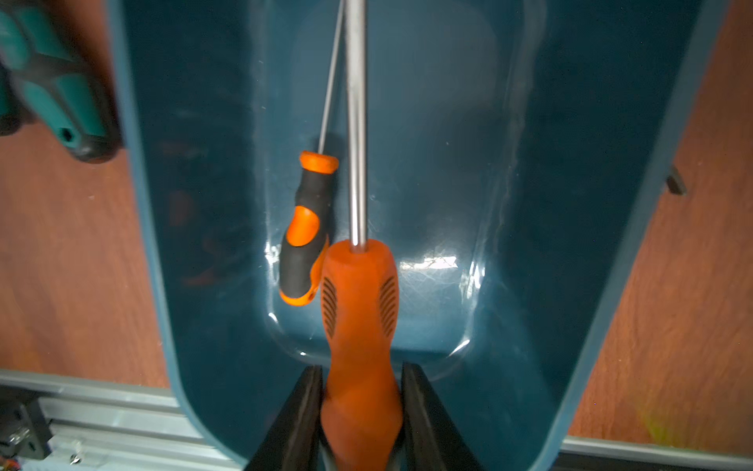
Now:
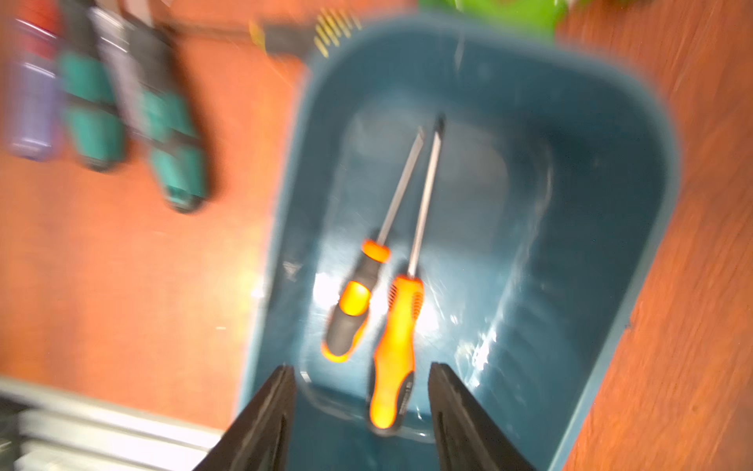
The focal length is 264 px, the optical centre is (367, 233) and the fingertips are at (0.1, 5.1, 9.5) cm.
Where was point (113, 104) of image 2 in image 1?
out of view
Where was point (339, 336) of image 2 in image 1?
[291, 274]
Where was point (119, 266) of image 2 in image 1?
[66, 242]
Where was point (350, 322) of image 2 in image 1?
[299, 254]
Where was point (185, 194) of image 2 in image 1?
[78, 135]
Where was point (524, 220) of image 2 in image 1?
[512, 76]
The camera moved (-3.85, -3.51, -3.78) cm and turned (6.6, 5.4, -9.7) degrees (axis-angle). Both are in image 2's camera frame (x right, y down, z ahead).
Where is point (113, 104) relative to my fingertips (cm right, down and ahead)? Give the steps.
Same point in image 1: out of view, so can't triangulate
Estimated depth: about 17.2 cm
Right of the camera: about -16.6 cm
Down from the camera: about -7.9 cm
Offset = (right, down, depth) - fingertips = (-16.6, -7.9, 17.2) - (0.1, 5.1, 9.5) = (-16.7, -13.0, 7.7) cm
Would the fingertips close on that exact spot? no
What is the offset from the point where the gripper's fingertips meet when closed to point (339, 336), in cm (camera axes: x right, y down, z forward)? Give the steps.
Same point in image 1: (291, 274)
Lens distortion: small
Corrected for the turn = (291, 274) rotated by (-6.6, -5.4, 9.7) degrees = (252, 291)
Parallax in x = 252 - 339 = -87 px
Pixels from centre = 252 - 367 = -115 px
Depth = (focal length * move right - pixels from centre * move ahead) / parallax = (264 * (-3.85) - (-115) * (-3.78)) / (-87) = (-1016.4 - 434.7) / (-87) = -1451.1 / (-87) = 16.7 cm
Right of the camera: about -1.8 cm
Down from the camera: about 6.1 cm
Offset = (right, down, depth) - fingertips = (-1.8, 6.1, 16.7) - (0.1, 5.1, 9.5) = (-1.9, 1.0, 7.2) cm
Would the fingertips close on that exact spot? no
